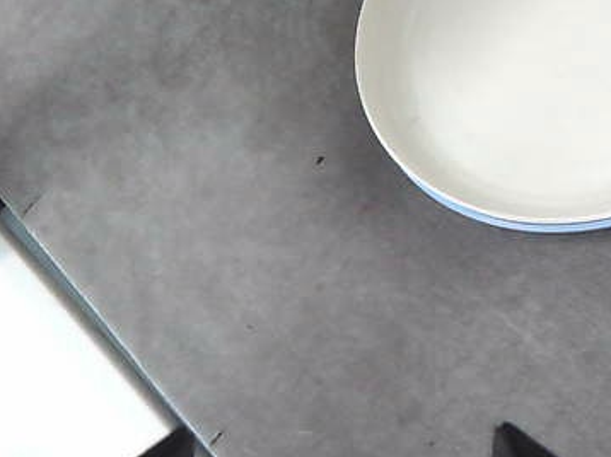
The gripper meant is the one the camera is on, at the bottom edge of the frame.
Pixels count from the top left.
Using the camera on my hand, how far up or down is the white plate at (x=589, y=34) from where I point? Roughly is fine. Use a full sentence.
The TCP, moving up or down in the tool frame to center on the white plate, needs to go 4 cm up.
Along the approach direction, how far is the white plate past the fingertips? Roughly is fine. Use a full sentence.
In the pointing direction, the distance still to close between the jaws and the white plate is 28 cm.
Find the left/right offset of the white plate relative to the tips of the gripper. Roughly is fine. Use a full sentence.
The lateral move that lines the hand up with the white plate is 12 cm right.
